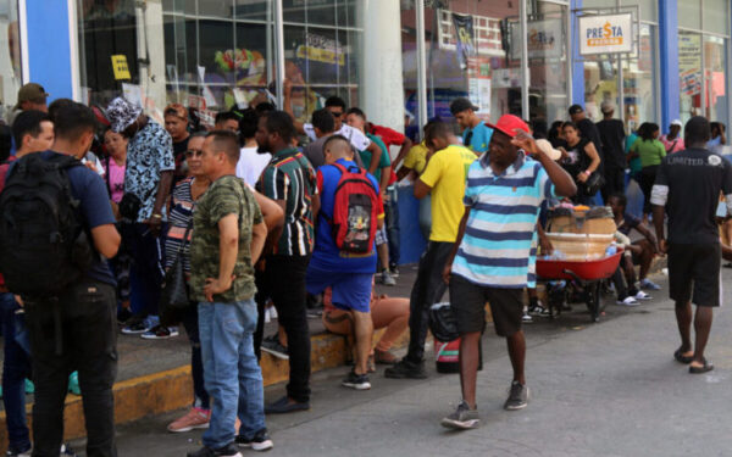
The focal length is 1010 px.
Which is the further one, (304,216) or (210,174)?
(304,216)

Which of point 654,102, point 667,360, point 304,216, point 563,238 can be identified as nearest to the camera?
point 304,216

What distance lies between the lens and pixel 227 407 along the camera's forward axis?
5320 millimetres

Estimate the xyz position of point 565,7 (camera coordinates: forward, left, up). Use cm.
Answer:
(1666, -330, 365)

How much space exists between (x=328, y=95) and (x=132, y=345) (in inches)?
205

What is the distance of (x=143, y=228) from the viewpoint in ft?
26.2

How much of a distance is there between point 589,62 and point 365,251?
11.9 meters

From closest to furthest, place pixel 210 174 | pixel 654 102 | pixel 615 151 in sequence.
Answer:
pixel 210 174, pixel 615 151, pixel 654 102

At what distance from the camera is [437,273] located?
7340 mm

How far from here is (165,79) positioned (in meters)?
10.2

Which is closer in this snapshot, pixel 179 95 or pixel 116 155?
pixel 116 155

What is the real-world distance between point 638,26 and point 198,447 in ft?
41.3

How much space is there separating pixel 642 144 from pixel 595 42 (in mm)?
1991

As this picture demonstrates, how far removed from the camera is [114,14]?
971 centimetres

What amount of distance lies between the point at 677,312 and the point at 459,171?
1.98 metres

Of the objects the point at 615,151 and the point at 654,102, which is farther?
the point at 654,102

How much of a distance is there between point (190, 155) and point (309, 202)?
0.82 m

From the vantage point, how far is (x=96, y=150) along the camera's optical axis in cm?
880

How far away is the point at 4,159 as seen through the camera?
19.1ft

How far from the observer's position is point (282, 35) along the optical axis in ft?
37.6

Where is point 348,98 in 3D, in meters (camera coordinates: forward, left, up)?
(12.34, 0.22, 1.60)

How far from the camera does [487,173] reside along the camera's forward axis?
6.15 metres

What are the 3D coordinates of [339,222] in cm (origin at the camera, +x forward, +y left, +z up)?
(687, 18, 4)
